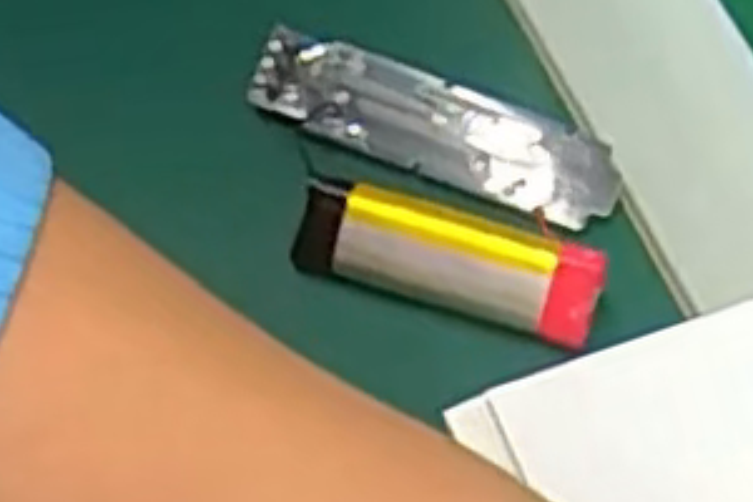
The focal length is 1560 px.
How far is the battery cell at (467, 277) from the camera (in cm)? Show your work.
Endpoints: (299, 220), (598, 307)
Physical span ≈ 5.5 cm
Apparent span = √((598 - 299)² + (307 - 220)²) = 311 px
Distance = focal length · physical span / apparent span = 1560 · 5.5 / 311 = 27.6 cm
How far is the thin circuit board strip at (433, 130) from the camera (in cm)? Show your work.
Endpoints: (254, 64), (619, 202)
Physical span ≈ 7.3 cm
Apparent span = √((619 - 254)² + (202 - 64)²) = 390 px
Distance = focal length · physical span / apparent span = 1560 · 7.3 / 390 = 29.2 cm
